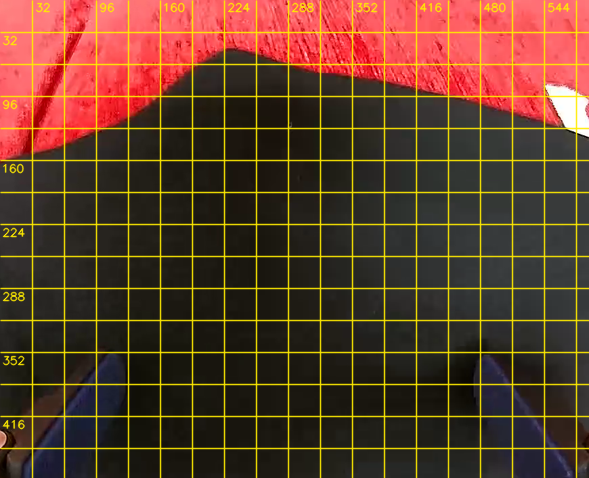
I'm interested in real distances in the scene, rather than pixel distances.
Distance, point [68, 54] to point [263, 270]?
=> ~7.6 inches
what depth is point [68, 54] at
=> ~8.0 inches
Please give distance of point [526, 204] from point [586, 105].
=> ~3.3 inches
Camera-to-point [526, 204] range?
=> ~4.4 inches
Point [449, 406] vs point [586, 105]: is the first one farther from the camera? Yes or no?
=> no
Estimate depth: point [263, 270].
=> ~4.4 inches
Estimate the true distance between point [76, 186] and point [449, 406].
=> ~5.1 inches
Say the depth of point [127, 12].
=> ~7.6 inches
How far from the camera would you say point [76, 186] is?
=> ~4.7 inches
